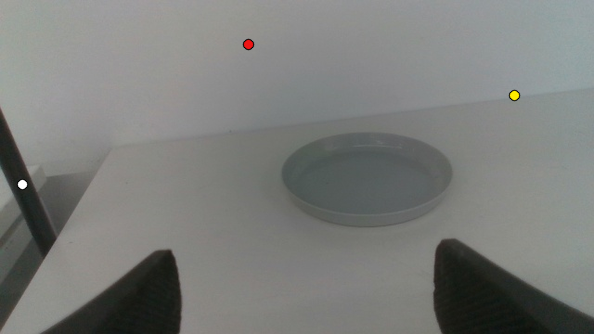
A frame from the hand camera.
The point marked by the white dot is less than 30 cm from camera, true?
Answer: no
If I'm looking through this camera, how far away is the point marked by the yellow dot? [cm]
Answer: 66.5
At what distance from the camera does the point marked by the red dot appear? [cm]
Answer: 59.1
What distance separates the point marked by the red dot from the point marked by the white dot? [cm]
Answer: 33.0
